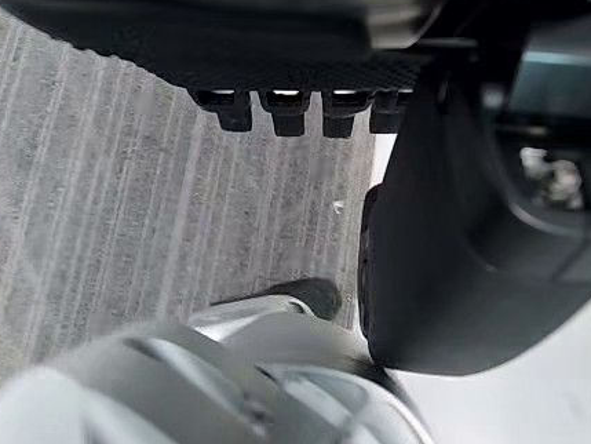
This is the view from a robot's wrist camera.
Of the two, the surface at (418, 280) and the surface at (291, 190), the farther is the surface at (291, 190).
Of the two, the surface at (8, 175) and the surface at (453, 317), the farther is the surface at (8, 175).
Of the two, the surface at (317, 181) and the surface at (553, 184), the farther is the surface at (317, 181).
